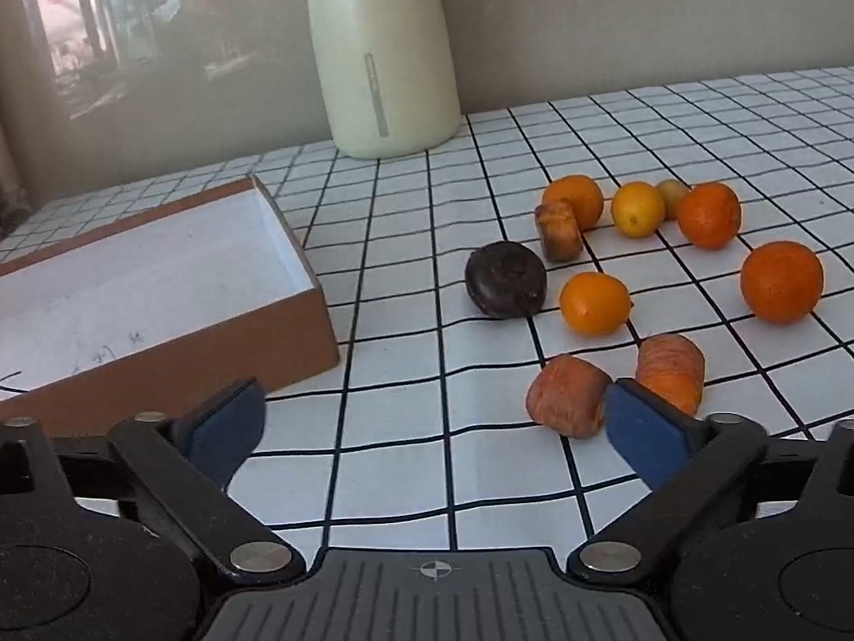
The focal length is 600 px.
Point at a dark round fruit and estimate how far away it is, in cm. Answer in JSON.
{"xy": [505, 279], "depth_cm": 29.8}
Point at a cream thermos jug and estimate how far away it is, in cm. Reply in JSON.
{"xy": [380, 33], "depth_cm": 51.8}
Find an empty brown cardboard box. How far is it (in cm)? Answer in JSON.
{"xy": [158, 375], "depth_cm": 25.2}
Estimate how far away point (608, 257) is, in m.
0.34
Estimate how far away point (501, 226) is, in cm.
40.5
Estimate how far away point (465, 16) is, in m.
0.64
